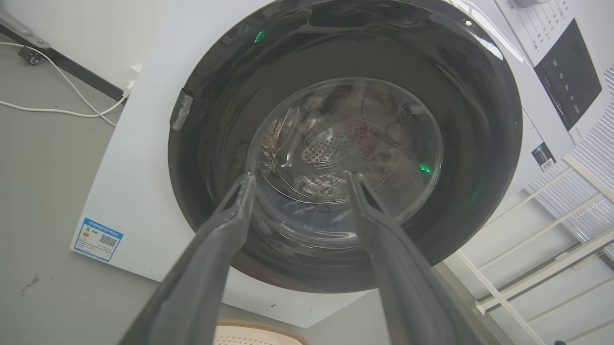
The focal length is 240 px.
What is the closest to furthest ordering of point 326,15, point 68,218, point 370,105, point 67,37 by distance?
point 326,15, point 370,105, point 68,218, point 67,37

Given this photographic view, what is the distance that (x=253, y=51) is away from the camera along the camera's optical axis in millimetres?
265

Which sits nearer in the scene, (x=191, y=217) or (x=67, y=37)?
(x=191, y=217)

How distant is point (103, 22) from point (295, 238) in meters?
0.926

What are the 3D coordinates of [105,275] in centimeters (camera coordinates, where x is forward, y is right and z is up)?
(48.1, -42.6, -23.4)

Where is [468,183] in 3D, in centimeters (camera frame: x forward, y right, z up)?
(35.8, 25.2, -2.7)

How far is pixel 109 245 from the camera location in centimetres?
44.6

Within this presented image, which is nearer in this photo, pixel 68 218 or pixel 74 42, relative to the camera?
pixel 68 218

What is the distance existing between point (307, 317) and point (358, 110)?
0.571 meters

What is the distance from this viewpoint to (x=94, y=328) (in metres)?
0.411

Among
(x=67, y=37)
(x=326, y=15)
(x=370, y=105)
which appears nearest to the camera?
(x=326, y=15)

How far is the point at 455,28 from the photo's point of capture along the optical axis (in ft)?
0.846

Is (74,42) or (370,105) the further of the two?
(74,42)

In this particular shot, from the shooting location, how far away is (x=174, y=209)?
40.7 centimetres

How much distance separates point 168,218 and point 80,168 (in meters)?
0.419

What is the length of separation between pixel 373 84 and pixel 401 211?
0.236 metres

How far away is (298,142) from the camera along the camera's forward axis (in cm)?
40.9

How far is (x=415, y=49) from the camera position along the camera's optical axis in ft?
0.898

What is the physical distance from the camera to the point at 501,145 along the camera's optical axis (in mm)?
317

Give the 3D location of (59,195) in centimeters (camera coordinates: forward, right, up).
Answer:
(53.1, -58.5, -7.1)

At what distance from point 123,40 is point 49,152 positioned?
16.96 inches

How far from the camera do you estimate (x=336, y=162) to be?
1.430 feet

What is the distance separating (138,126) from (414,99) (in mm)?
385
